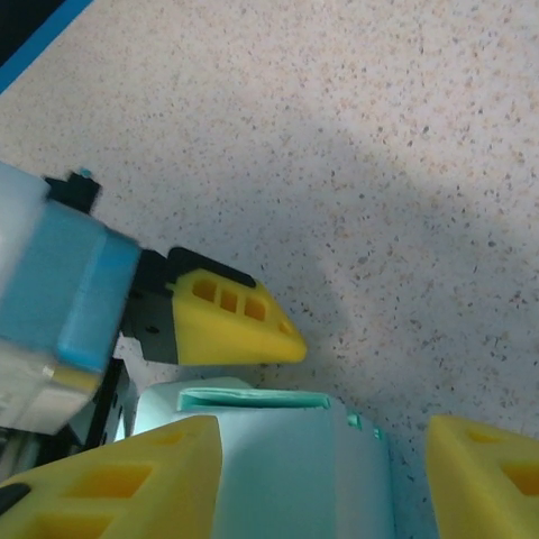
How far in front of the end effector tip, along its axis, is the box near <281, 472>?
0.6 centimetres

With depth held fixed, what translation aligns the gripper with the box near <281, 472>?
1.0 centimetres to the left and 1.8 centimetres down

